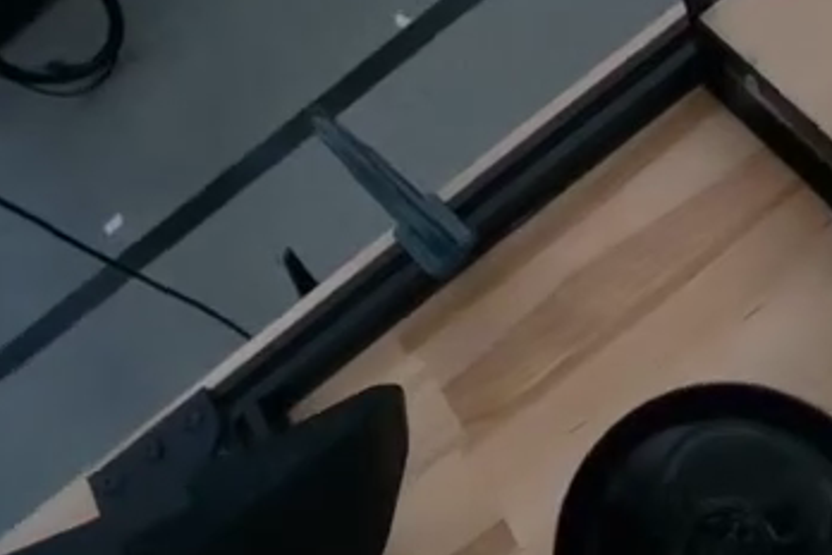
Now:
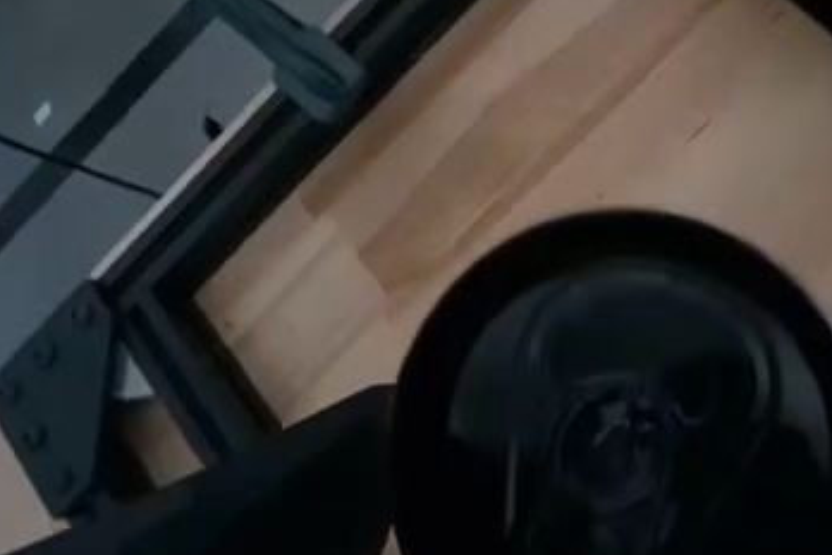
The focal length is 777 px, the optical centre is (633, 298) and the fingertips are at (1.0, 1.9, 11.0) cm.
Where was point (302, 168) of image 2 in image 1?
[403, 311]
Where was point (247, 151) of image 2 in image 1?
[361, 292]
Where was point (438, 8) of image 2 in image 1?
[540, 189]
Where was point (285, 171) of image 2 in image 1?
[390, 312]
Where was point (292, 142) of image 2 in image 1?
[403, 288]
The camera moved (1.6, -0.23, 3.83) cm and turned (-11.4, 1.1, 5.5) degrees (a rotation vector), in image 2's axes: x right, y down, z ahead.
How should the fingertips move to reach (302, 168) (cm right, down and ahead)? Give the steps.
In image 1: (403, 311)
Lens distortion: small
Corrected for the turn = (403, 311) rotated by (11.4, -1.1, -5.5) degrees = (378, 178)
Disparity in x = 378 - 302 = 76 px
Pixels from centre = 378 - 633 = -255 px
Depth = (focal length · move right - pixels from centre · move ahead) / disparity = (777 · 1.6 - (-255) · 3.83) / 76 = (1243.2 - (-976.65)) / 76 = 2219.85 / 76 = 29.2 cm
Right of the camera = (x - centre x) · depth / focal length = (302 - 633) · 29.2 / 777 = -12.4 cm
Down from the camera = (y - centre y) · depth / focal length = (168 - 298) · 29.2 / 777 = -4.9 cm
From the fingertips = (right, down, depth) - fingertips = (-12.4, -4.9, 29.2) - (1.0, 1.9, 11.0) = (-13.4, -6.8, 18.2) cm
Between the fingers? no
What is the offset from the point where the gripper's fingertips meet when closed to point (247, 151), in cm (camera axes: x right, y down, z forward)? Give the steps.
In image 1: (361, 292)
Lens distortion: small
Corrected for the turn = (361, 292) rotated by (11.4, -1.1, -5.5) degrees = (332, 163)
Disparity in x = 332 - 247 = 85 px
Pixels from centre = 332 - 633 = -301 px
Depth = (focal length · move right - pixels from centre · move ahead) / disparity = (777 · 1.6 - (-301) · 3.83) / 85 = (1243.2 - (-1152.83)) / 85 = 2396.03 / 85 = 28.2 cm
Right of the camera = (x - centre x) · depth / focal length = (247 - 633) · 28.2 / 777 = -14.0 cm
Down from the camera = (y - centre y) · depth / focal length = (151 - 298) · 28.2 / 777 = -5.3 cm
From the fingertips = (right, down, depth) - fingertips = (-14.0, -5.3, 28.2) - (1.0, 1.9, 11.0) = (-15.0, -7.2, 17.2) cm
Between the fingers? no
